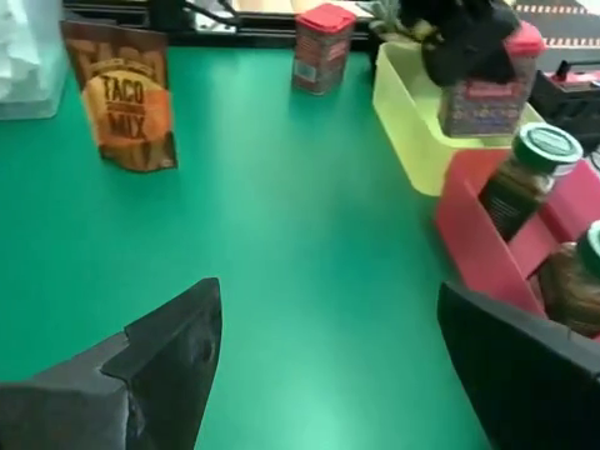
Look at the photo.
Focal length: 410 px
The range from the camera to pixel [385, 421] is 26.1 cm.
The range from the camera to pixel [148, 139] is 35.0 cm.
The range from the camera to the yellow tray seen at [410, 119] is 39.5 cm.
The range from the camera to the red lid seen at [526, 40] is 31.0 cm.
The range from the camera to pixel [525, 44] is 31.0 cm.
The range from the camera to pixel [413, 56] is 47.6 cm.
